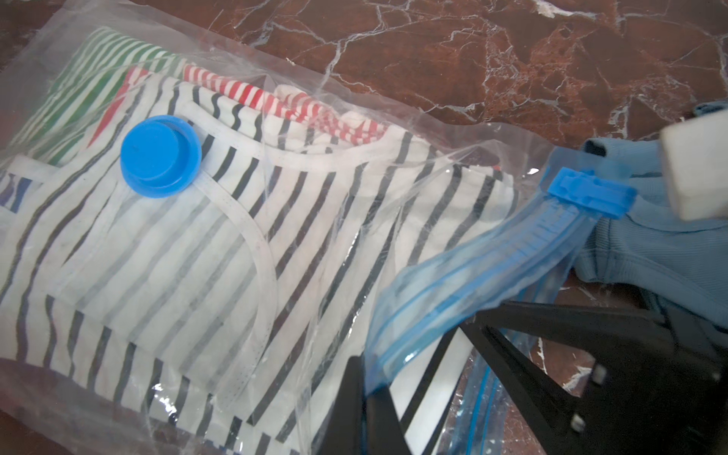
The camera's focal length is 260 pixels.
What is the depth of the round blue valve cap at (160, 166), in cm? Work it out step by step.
Actual size ≈ 5.4 cm
Opposite edges: (159, 115), (162, 197)
Size in the image = √((162 − 159)² + (197 − 115)²) = 82 px
Depth = focal length × actual size / size in the image = 260 × 5.4 / 82 = 17.1 cm
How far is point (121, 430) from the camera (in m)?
0.154
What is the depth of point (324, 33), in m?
0.257
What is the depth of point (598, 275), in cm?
18.1
